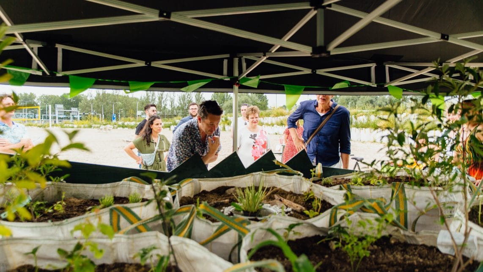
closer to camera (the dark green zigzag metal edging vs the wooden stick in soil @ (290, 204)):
the wooden stick in soil
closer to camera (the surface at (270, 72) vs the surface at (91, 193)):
the surface at (91, 193)
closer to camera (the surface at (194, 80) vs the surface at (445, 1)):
the surface at (445, 1)
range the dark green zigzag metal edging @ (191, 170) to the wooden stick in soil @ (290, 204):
0.70 m
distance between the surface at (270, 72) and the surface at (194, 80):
0.72 m
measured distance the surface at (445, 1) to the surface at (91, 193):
2.34 m
